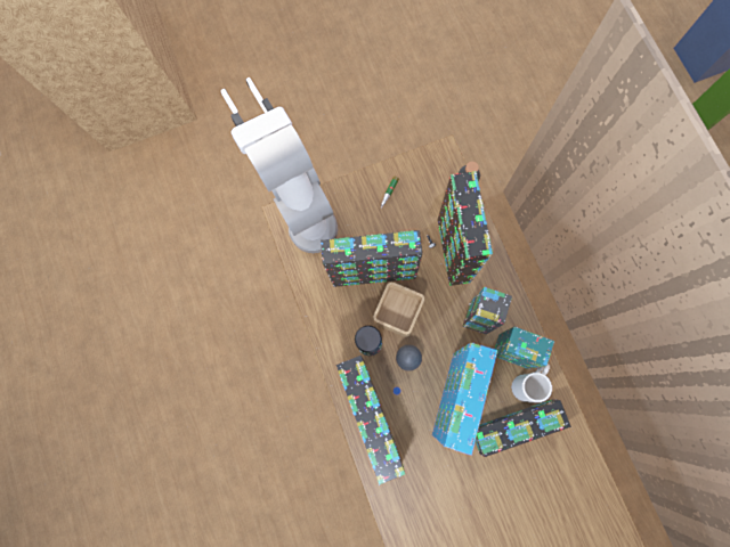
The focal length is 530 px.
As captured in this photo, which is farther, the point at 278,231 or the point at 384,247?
the point at 278,231

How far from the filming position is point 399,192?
147.4 cm

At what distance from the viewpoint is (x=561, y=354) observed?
213.4 centimetres

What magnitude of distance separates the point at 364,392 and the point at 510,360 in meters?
0.402

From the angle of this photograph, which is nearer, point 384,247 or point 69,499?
point 384,247

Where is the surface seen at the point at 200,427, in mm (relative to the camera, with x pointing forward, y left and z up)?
(2126, 660, -619)

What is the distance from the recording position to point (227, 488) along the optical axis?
6.797 feet

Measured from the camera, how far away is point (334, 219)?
4.684ft

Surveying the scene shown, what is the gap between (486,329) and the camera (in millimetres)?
1312

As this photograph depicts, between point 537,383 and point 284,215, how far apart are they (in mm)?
748

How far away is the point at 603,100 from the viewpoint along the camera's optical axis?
135.2 centimetres

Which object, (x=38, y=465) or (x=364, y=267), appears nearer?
(x=364, y=267)

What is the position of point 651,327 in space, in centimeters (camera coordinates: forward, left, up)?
(153.7, -83.0, -15.7)

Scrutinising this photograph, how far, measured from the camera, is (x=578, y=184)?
5.364 feet

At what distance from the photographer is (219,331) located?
2210 mm

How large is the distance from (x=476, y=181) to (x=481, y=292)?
248mm

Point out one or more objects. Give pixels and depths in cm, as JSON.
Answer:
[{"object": "ball", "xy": [408, 357], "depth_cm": 130.7}, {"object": "box", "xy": [521, 427], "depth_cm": 125.6}, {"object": "can", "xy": [368, 340], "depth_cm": 126.5}]

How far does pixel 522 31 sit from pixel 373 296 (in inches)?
68.44
